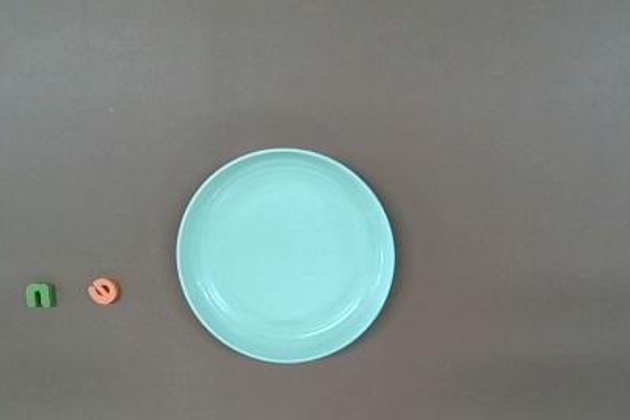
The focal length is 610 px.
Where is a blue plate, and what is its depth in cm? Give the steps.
Position in the image: (286, 246)
Edge pixels: (177, 256), (394, 256)
Size in the image = 394 - 177 = 217 px
Actual size ≈ 19.9 cm
Distance = focal length × actual size / size in the image = 610 × 19.9 / 217 = 55.9 cm
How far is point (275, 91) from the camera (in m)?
0.55
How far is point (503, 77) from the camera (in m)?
0.54
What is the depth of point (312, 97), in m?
0.55
